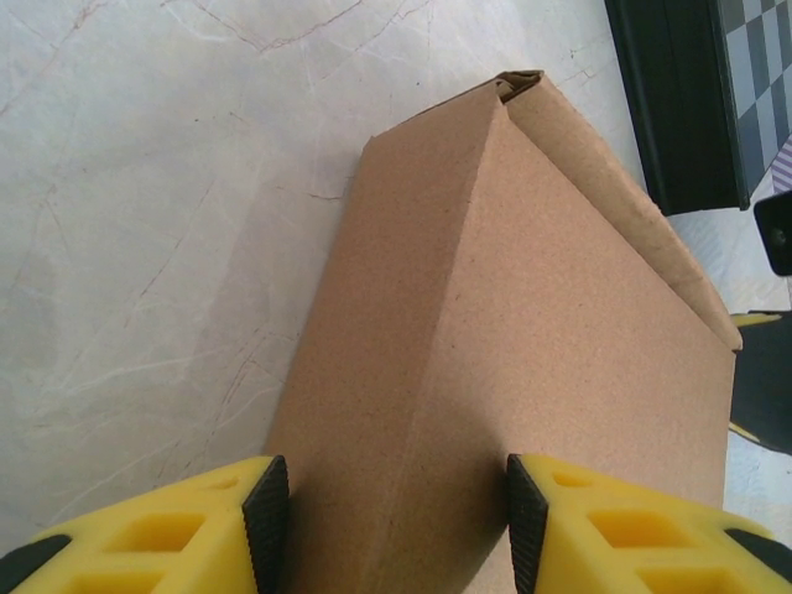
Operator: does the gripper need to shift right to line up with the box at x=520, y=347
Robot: Yep.
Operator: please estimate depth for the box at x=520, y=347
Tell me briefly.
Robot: 9.6 centimetres or so.
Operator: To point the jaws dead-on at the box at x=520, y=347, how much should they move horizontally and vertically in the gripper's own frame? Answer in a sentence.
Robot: Move the gripper 2.5 centimetres to the right and 2.1 centimetres up.
